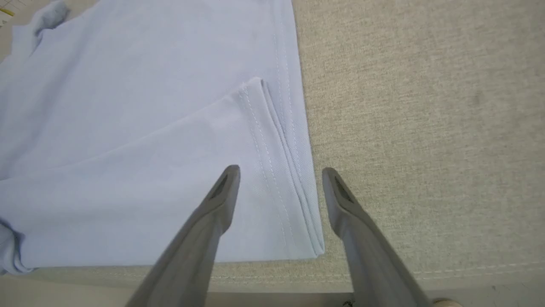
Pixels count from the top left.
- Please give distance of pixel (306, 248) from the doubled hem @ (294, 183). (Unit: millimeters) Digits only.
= 42
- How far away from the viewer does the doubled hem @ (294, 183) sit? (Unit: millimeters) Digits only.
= 138
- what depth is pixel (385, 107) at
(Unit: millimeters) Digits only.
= 129
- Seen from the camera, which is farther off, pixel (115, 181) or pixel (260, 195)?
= pixel (115, 181)
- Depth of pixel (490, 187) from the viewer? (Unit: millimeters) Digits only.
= 111
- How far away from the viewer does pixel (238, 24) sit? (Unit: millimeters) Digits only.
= 163
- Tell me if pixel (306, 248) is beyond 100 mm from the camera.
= Yep.
